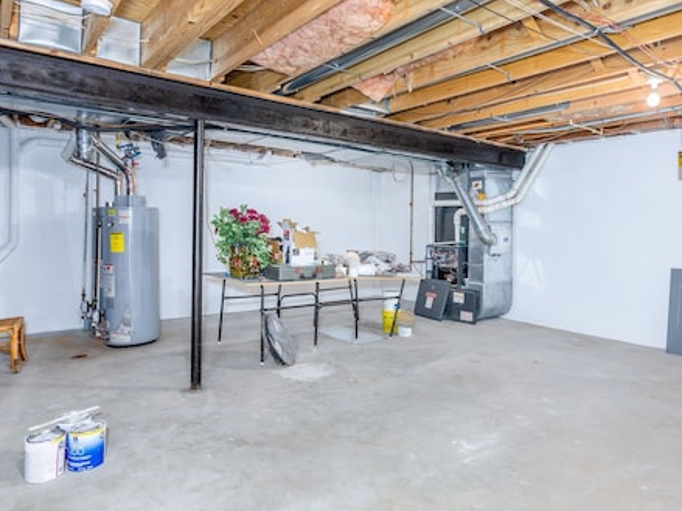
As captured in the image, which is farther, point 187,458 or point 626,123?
point 626,123

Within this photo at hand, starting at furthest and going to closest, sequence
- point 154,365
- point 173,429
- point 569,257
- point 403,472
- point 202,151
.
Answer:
point 569,257 → point 154,365 → point 202,151 → point 173,429 → point 403,472

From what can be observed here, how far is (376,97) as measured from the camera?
11.6ft

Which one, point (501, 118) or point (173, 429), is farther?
point (501, 118)

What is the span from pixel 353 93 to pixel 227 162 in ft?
9.92

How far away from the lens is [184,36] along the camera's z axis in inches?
98.0

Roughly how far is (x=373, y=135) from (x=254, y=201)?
9.01 feet

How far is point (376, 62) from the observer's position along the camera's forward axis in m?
3.09

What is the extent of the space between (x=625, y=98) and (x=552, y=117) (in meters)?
0.71

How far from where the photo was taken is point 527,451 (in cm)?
254

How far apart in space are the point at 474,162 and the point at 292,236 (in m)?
2.49

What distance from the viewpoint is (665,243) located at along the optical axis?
4.67 meters

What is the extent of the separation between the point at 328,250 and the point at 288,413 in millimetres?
4390

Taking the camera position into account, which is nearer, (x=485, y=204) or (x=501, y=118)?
(x=501, y=118)

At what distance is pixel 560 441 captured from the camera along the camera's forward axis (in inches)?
104

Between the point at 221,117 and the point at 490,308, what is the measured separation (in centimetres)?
408

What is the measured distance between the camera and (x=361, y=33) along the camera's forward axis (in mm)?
2478

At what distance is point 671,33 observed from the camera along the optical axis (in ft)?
7.75

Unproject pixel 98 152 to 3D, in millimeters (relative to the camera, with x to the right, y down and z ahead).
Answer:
(-2342, -1012, 4745)

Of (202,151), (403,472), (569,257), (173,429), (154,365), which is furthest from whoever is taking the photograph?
(569,257)

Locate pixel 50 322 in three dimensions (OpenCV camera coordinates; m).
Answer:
(-3.15, 0.72, 5.45)

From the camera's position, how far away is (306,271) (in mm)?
4255

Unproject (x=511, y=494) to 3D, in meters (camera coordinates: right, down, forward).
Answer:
(0.81, 1.12, 2.15)
